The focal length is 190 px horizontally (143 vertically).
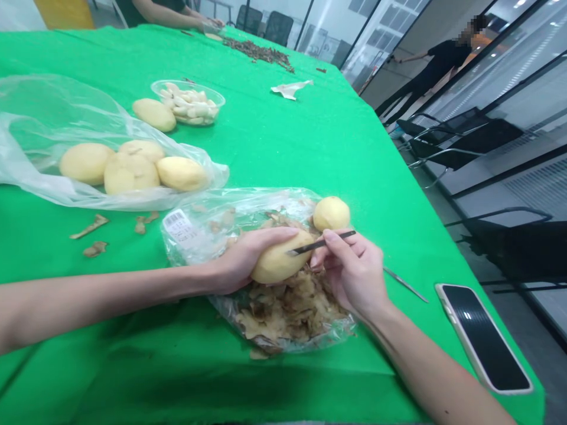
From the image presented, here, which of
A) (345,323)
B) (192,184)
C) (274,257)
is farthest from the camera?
(192,184)

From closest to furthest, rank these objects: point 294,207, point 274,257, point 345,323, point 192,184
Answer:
point 274,257 → point 345,323 → point 192,184 → point 294,207

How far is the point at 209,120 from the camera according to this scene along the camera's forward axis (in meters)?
0.40

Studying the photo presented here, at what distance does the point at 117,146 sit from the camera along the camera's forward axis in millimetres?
252

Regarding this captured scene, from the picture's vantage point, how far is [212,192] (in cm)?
24.7

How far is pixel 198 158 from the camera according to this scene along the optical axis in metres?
0.27

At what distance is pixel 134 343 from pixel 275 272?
5.69 inches

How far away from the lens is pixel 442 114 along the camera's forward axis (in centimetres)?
411.4

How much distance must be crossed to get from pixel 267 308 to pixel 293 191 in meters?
0.24

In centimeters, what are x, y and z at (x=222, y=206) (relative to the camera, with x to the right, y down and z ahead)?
(-8.4, -1.0, 25.4)

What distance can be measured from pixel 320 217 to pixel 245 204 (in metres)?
0.12

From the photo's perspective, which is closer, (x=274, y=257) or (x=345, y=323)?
(x=274, y=257)

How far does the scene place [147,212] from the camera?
0.779ft

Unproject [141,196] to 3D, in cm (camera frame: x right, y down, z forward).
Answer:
(-15.4, -2.3, 19.3)

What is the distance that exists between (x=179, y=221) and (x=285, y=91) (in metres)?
0.86

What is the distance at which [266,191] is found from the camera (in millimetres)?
306

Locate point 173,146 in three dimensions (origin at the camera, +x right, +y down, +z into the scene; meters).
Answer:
(-0.167, -0.133, 0.271)

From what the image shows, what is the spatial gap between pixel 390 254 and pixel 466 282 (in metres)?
0.15

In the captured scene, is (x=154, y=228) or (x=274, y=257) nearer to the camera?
(x=274, y=257)

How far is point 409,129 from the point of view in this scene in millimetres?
2415

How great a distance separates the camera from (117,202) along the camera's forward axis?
0.589 ft

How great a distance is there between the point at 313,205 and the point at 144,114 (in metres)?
0.38
